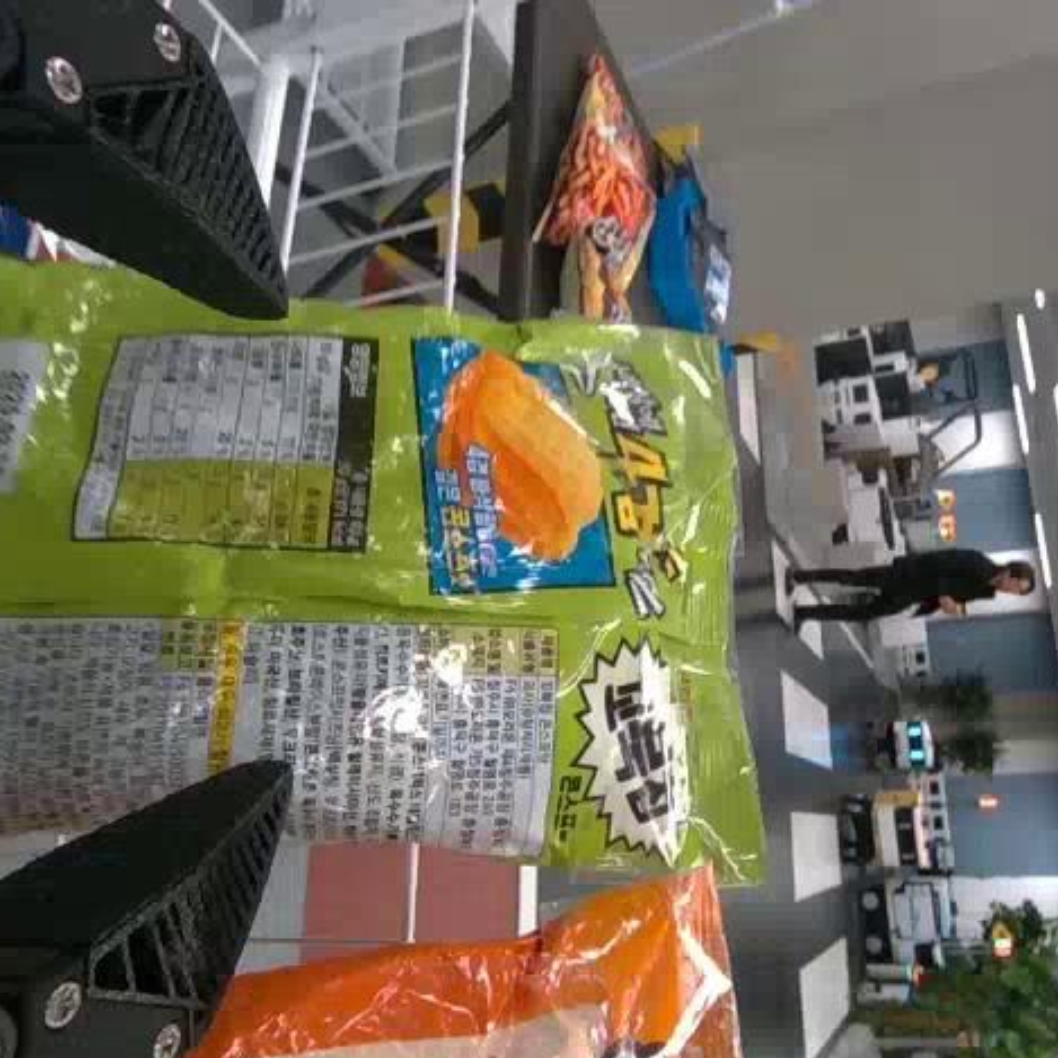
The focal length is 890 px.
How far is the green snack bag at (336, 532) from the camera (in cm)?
22.0
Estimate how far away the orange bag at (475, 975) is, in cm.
19.3
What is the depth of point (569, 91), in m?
1.253
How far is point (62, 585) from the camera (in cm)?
19.6
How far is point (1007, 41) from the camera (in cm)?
161.3
